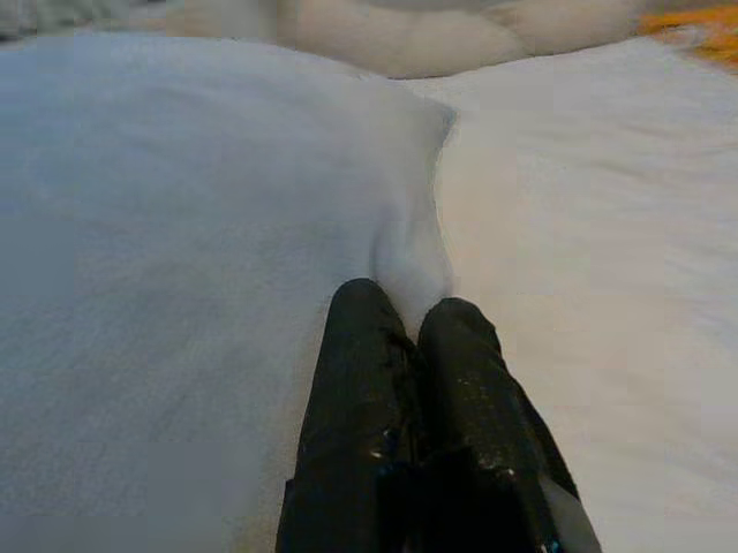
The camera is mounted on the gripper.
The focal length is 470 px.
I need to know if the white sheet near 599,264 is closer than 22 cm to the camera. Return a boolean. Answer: false
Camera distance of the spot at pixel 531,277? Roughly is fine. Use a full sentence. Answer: The spot at pixel 531,277 has a depth from the camera of 42 cm.
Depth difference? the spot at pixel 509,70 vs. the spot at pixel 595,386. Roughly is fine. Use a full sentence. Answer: Measured from the camera, the spot at pixel 509,70 sits behind the spot at pixel 595,386 by 62 cm.
